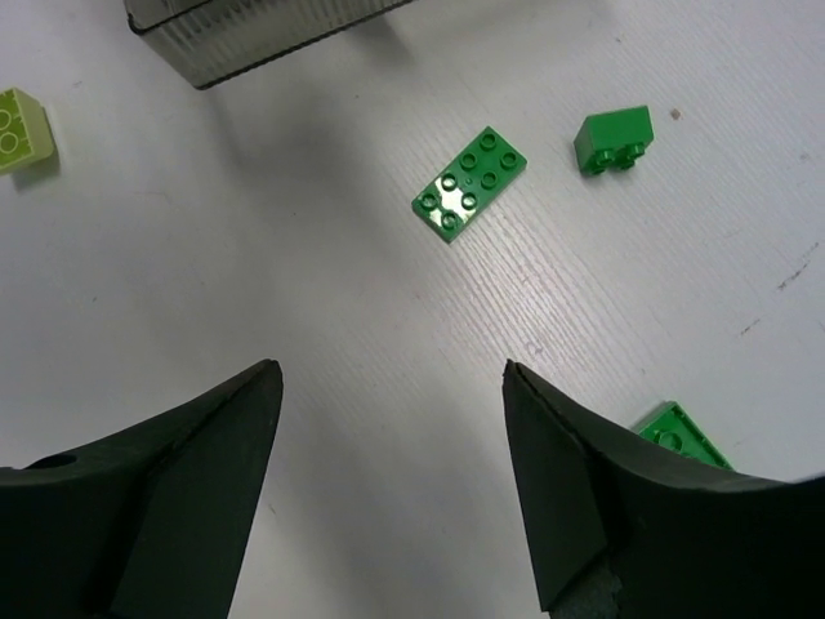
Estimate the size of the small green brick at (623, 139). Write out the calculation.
Real size ~ 4.0 cm
Endpoints: (575, 148), (653, 134)
Apparent size = sqrt((653 - 575)**2 + (148 - 134)**2) = 79 px
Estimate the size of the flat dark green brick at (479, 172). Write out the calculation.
Real size ~ 6.6 cm
Endpoints: (428, 224), (510, 143)
Apparent size = sqrt((510 - 428)**2 + (224 - 143)**2) = 115 px
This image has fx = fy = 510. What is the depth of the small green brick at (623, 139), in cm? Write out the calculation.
Distance = focal length * real size / apparent size = 510 * 4.0 / 79 = 25.8 cm
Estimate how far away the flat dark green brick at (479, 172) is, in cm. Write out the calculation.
Distance = focal length * real size / apparent size = 510 * 6.6 / 115 = 29.3 cm
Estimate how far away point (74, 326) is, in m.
0.314
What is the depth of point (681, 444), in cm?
26.3
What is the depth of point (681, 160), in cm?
28.6
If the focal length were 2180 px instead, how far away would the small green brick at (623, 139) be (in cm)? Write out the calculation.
Distance = focal length * real size / apparent size = 2180 * 4.0 / 79 = 110.4 cm
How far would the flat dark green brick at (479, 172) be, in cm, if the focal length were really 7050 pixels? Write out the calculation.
Distance = focal length * real size / apparent size = 7050 * 6.6 / 115 = 404.6 cm
